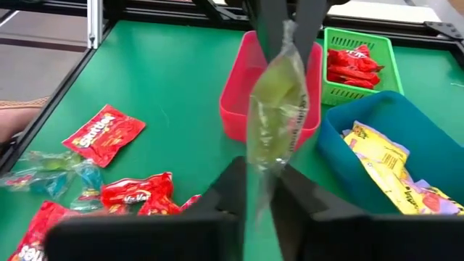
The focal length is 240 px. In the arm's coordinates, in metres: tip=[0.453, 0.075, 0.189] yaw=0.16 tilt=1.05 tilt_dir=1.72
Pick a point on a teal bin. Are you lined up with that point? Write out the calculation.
Teal bin: at (384, 109)
Going straight down, the gripper lands at: (254, 170)
Gap right in the picture ≈ 0.214 m
Gap up in the picture ≈ 0.184 m
Picture right, in the arm's axes = (cos(yaw), sin(yaw)) = (cos(0.16), sin(0.16)) = (0.987, 0.159)
Picture up, in the arm's axes = (-sin(yaw), cos(yaw)) = (-0.159, 0.987)
Move = gap right × picture right + gap up × picture up = 0.214 × (0.987, 0.159) + 0.184 × (-0.159, 0.987) = (0.182, 0.216) m
Target = tip + move = (0.453, 0.075) + (0.182, 0.216) = (0.635, 0.291) m
Length of the move = √(0.182² + 0.216²) = 0.282 m
Lined up (within 0.02 m)? 0.282 ≥ 0.02, so no
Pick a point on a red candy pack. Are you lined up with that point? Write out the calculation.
Red candy pack: at (110, 130)
Going straight down, the gripper lands at: (254, 170)
Gap right in the picture ≈ -0.178 m
Gap up in the picture ≈ 0.155 m
Picture right, in the arm's axes = (cos(yaw), sin(yaw)) = (cos(0.16), sin(0.16)) = (0.987, 0.159)
Picture up, in the arm's axes = (-sin(yaw), cos(yaw)) = (-0.159, 0.987)
Move = gap right × picture right + gap up × picture up = -0.178 × (0.987, 0.159) + 0.155 × (-0.159, 0.987) = (-0.200, 0.125) m
Target = tip + move = (0.453, 0.075) + (-0.200, 0.125) = (0.253, 0.200) m
Length of the move = √((-0.200)² + 0.125²) = 0.236 m
Lined up (within 0.02 m)? 0.236 ≥ 0.02, so no
